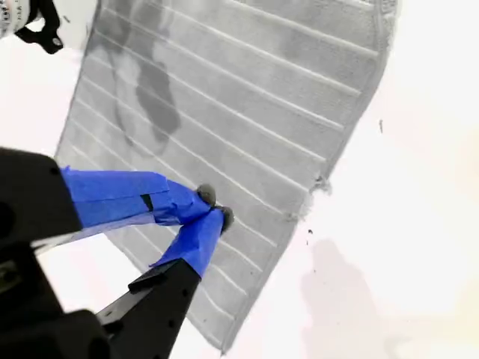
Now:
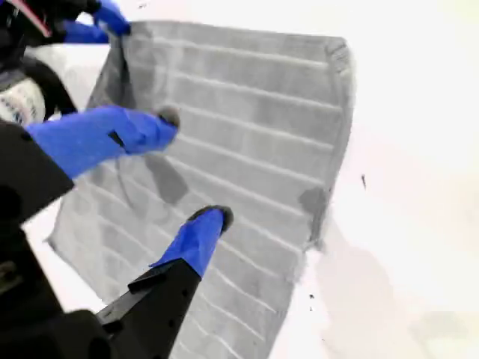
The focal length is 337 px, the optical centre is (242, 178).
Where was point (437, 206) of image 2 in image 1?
[449, 154]
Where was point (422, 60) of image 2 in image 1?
[458, 7]
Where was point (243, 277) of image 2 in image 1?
[247, 212]
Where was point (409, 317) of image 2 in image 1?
[405, 256]
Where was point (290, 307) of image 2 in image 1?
[290, 241]
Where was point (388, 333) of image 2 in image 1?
[382, 270]
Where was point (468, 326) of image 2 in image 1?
[461, 268]
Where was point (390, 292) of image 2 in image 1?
[390, 233]
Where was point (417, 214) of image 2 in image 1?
[428, 160]
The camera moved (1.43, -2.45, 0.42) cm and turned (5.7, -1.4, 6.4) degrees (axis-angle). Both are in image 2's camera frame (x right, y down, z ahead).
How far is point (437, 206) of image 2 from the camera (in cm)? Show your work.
In image 1: (449, 154)
Lens distortion: small
With the camera's turn undone = (449, 154) rotated by (-5.7, 1.4, -6.4) degrees = (457, 164)
Parallax in y = 164 − 206 = -42 px
Pixels from centre = 164 − 178 = -14 px
Depth = (focal length × move down − pixels from centre × move ahead) / parallax = (337 × (-2.45) − (-14) × 0.42) / (-42) = (-825.65 − (-5.88)) / (-42) = -819.77 / (-42) = 19.5 cm
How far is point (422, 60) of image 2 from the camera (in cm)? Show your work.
In image 1: (458, 7)
Lens distortion: small
With the camera's turn undone = (458, 7) rotated by (-5.7, 1.4, -6.4) degrees = (441, 23)
Parallax in y = 23 − 60 = -37 px
Pixels from centre = 23 − 178 = -155 px
Depth = (focal length × move down − pixels from centre × move ahead) / parallax = (337 × (-2.45) − (-155) × 0.42) / (-37) = (-825.65 − (-65.1)) / (-37) = -760.55 / (-37) = 20.6 cm
